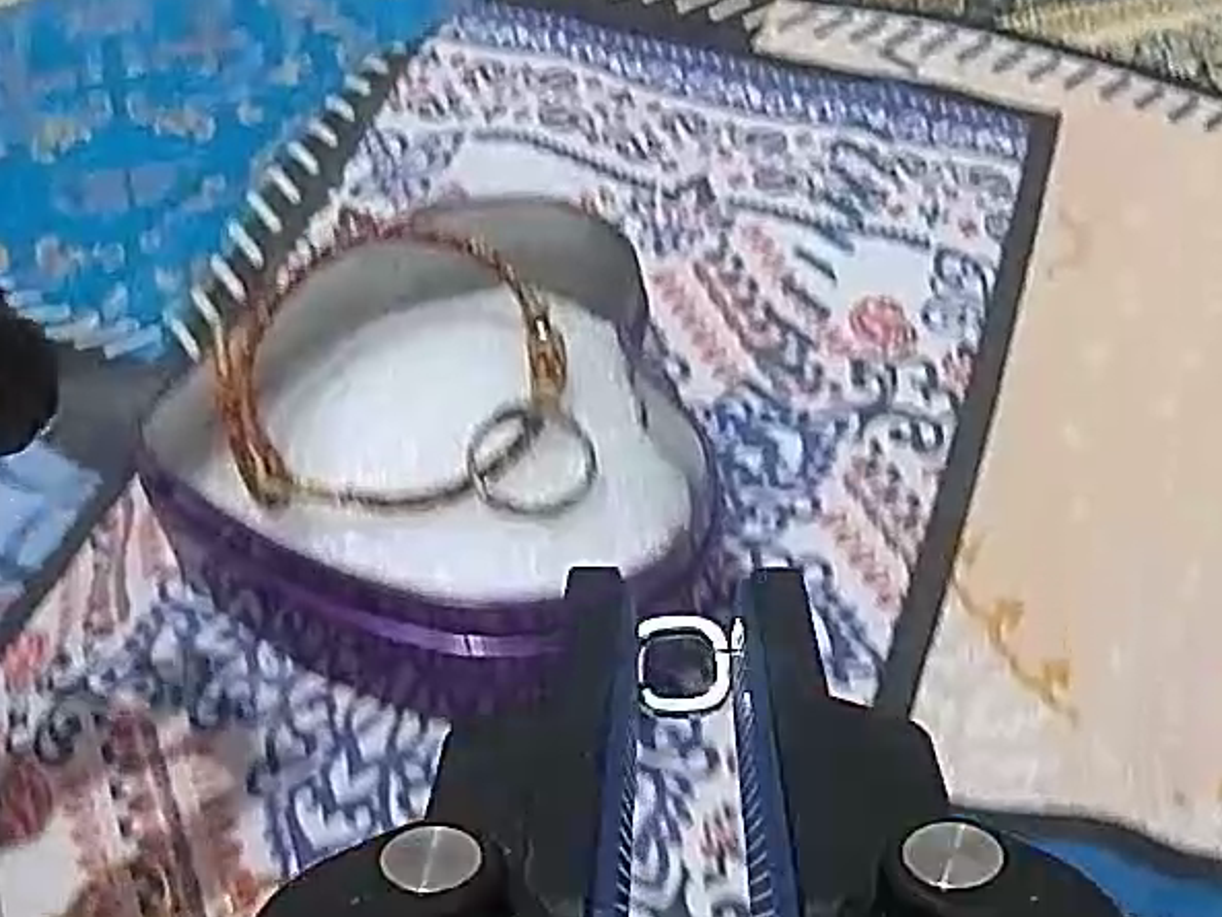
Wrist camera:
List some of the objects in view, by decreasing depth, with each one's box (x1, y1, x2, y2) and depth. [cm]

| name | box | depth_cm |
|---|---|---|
| brown bracelet | [212, 218, 598, 515] | 22.3 |
| purple heart-shaped box | [138, 200, 715, 717] | 19.0 |

